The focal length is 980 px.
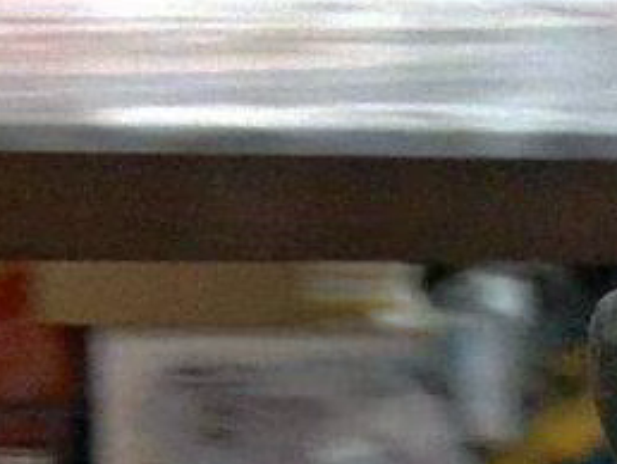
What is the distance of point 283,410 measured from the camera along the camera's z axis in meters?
0.969

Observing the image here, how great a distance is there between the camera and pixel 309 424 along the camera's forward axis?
3.138ft

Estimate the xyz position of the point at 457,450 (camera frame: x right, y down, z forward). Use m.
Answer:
(0.141, 0.210, 0.948)

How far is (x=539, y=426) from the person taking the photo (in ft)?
3.359

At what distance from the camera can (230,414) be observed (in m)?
0.954

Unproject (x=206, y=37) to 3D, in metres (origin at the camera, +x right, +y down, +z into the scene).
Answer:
(-0.065, -0.123, 0.615)

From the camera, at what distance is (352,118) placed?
0.498m

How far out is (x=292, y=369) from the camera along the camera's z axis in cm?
102.0

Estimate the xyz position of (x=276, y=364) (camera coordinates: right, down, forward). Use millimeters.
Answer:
(-36, 140, 1025)

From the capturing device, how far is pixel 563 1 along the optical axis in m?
0.786

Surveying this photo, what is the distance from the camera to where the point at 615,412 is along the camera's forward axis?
0.330ft

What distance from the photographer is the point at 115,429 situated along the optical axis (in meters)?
1.043
